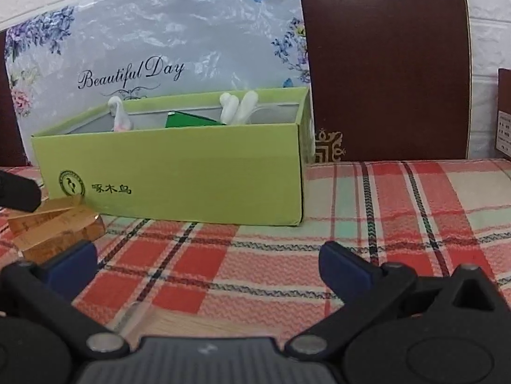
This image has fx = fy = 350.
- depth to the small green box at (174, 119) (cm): 34
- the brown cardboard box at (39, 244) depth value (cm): 26
